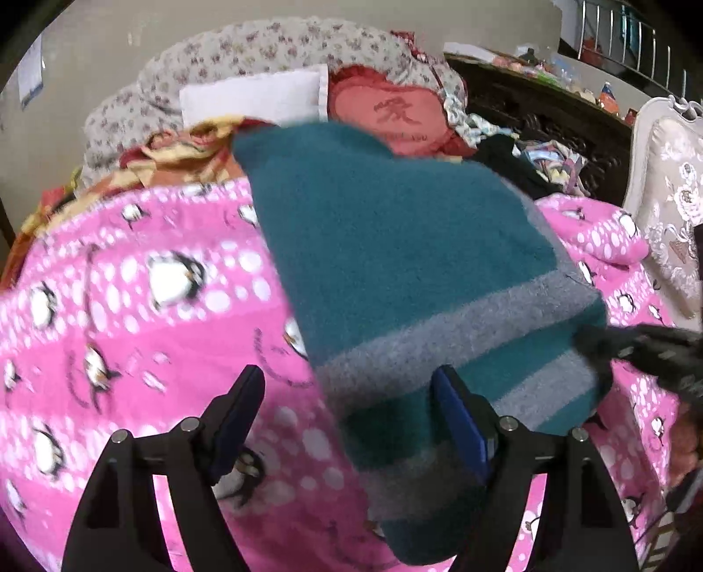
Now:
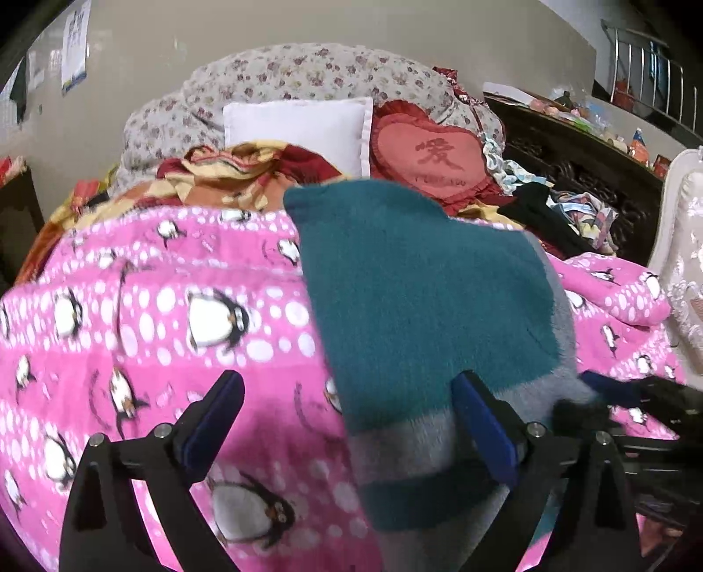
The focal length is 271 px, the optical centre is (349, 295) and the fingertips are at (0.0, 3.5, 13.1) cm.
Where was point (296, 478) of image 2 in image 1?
[263, 427]
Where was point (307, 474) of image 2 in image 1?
[274, 423]
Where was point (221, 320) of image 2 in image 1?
[180, 278]
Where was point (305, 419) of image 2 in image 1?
[267, 365]
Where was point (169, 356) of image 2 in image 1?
[136, 323]
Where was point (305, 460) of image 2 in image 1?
[271, 408]
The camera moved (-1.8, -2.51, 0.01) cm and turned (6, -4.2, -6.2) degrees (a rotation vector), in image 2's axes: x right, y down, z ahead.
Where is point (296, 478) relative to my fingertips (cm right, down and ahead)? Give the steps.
In image 1: (263, 427)
Lens distortion: too large to triangulate
Depth: about 14.1 cm
Right of the camera: about -3.3 cm
Down from the camera: about 11.6 cm
Offset = (right, down, depth) - fingertips = (-3.3, 11.6, 14.1) - (0.0, 3.5, 13.1) = (-3.3, 8.1, 1.0) cm
Between the fingers? no
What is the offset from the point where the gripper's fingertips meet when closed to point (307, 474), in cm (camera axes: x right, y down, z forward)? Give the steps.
In image 1: (274, 423)
Lens distortion: too large to triangulate
Depth: about 14.4 cm
Right of the camera: about -2.6 cm
Down from the camera: about 11.4 cm
Offset = (right, down, depth) - fingertips = (-2.6, 11.4, 14.4) - (0.0, 3.5, 13.1) = (-2.6, 7.9, 1.3) cm
Between the fingers? no
